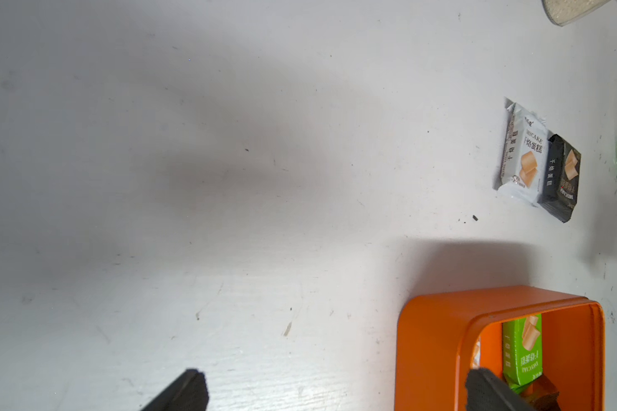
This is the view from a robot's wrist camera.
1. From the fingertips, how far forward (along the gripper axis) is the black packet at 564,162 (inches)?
9.2 inches.
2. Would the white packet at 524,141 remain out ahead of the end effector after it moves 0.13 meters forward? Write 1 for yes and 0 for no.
1
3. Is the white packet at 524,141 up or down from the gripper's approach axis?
Up.
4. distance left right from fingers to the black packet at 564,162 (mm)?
Right: 243 millimeters.
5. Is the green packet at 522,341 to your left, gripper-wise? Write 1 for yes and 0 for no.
0
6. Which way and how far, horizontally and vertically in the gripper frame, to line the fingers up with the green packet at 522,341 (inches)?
Right: 6.5 inches, then down: 4.6 inches.
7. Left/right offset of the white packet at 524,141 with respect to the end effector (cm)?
Right: 17.7 centimeters.
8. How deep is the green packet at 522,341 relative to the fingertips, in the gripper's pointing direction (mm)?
116 millimeters.
